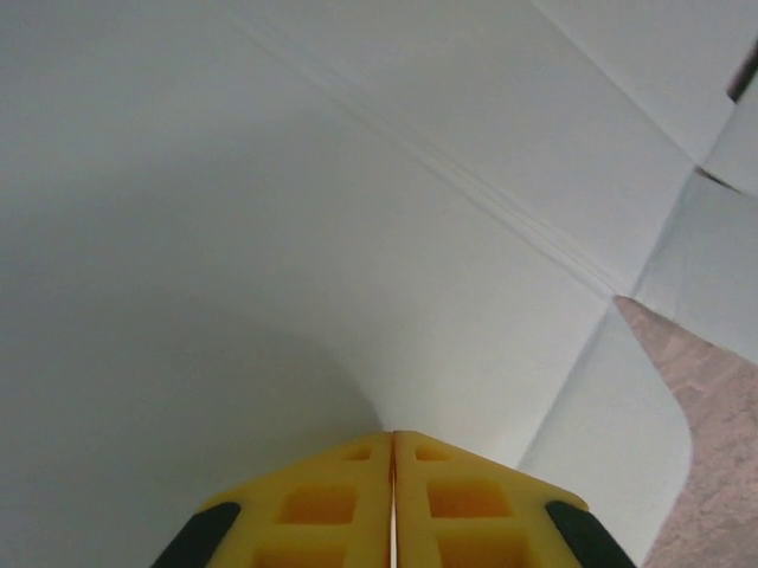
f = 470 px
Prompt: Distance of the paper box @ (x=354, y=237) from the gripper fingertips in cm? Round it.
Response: Something like 4 cm.

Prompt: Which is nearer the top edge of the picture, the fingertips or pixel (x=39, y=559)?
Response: The fingertips are nearer the top of the picture than pixel (x=39, y=559).

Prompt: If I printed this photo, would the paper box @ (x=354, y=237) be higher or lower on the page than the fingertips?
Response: The paper box @ (x=354, y=237) is higher in the photo.

